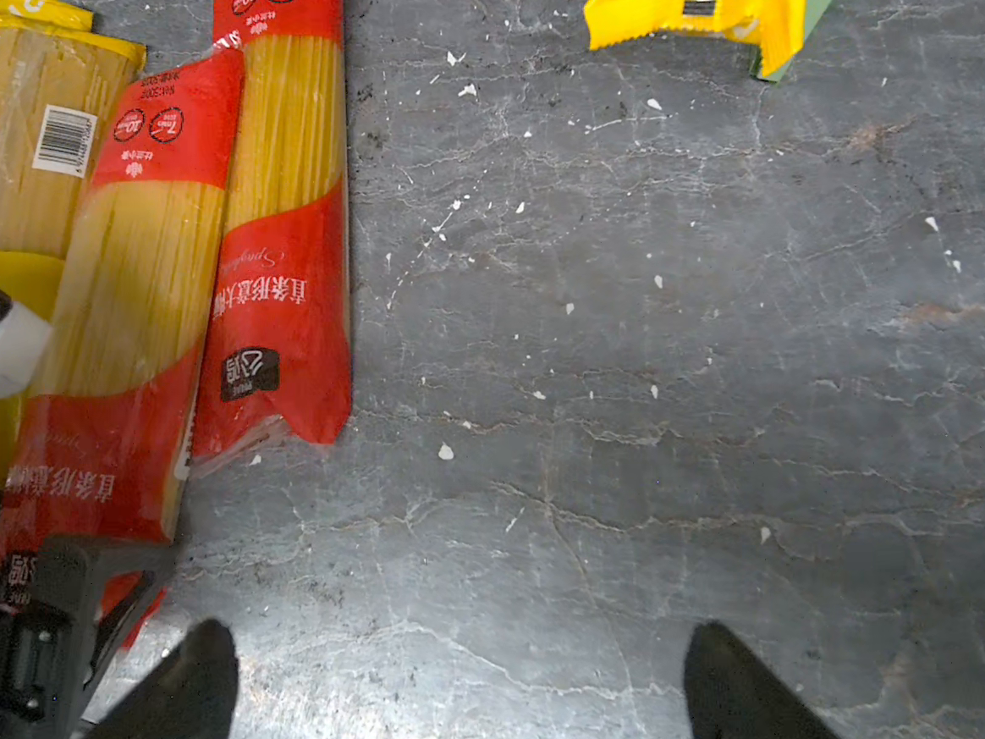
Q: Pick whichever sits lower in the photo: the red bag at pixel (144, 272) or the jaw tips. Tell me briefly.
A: The jaw tips are lower in the photo.
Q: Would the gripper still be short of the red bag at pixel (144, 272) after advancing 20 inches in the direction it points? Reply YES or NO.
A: NO
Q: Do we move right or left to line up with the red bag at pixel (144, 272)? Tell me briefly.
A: Left!
